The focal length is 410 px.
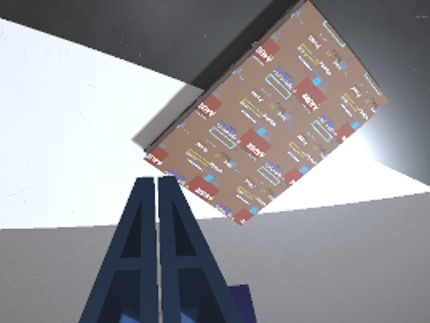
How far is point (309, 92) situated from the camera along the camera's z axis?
299 millimetres

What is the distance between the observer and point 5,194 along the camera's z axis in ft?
1.076

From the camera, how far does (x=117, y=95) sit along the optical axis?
11.45 inches

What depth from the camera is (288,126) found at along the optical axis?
0.315 metres

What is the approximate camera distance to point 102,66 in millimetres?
276

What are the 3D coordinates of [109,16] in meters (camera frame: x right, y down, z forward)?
(-0.069, -0.098, 0.254)

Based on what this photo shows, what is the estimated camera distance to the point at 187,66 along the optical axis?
0.285 meters

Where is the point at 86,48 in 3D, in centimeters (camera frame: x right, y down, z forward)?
(-8.8, -7.9, 26.6)

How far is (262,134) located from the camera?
1.035 feet

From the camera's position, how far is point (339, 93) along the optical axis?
0.304m

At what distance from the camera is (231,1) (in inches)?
10.31
